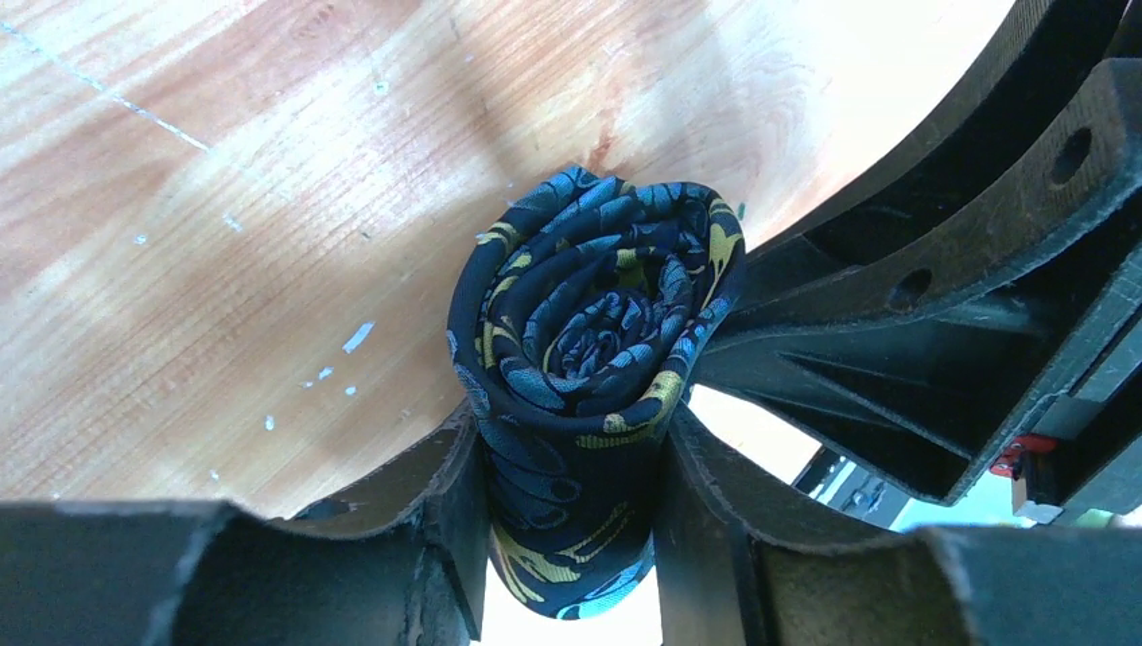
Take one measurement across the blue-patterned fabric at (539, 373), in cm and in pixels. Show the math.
Real span ≈ 4.5 cm
Endpoints: (450, 345), (669, 415)
Span in pixels = √((669 - 450)² + (415 - 345)²) = 230 px
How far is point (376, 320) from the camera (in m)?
0.134
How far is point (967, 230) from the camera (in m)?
0.098
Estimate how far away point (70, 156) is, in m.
0.094
